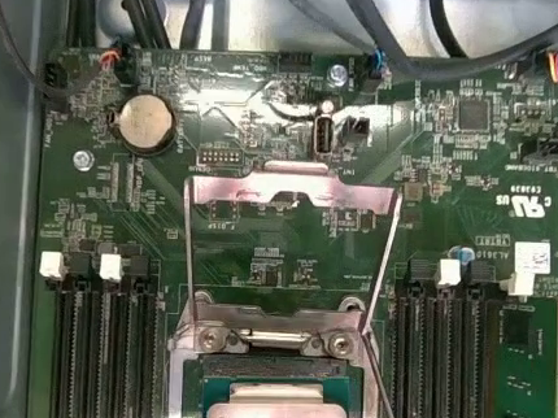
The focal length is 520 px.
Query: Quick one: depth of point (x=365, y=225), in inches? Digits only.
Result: 7.6
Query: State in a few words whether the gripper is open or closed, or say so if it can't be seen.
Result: Gripper not visible
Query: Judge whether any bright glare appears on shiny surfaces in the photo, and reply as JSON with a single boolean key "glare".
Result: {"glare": true}
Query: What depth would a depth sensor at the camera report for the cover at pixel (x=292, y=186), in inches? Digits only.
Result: 5.7
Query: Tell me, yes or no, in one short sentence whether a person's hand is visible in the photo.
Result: No, there is no hand in view.
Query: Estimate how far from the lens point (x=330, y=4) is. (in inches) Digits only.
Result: 8.6
